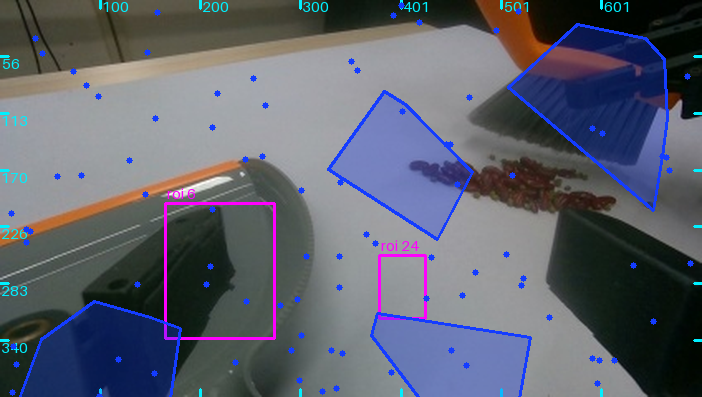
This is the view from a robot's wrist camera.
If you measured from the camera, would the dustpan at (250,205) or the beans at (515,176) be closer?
the dustpan

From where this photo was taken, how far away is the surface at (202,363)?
about 148 millimeters

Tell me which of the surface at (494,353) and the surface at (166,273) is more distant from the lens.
the surface at (494,353)

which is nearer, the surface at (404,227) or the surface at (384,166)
the surface at (404,227)

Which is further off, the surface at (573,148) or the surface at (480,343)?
the surface at (573,148)

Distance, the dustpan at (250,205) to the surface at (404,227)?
about 97 millimeters

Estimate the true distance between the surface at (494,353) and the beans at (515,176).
about 158 millimeters

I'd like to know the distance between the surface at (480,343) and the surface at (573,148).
about 236 millimeters

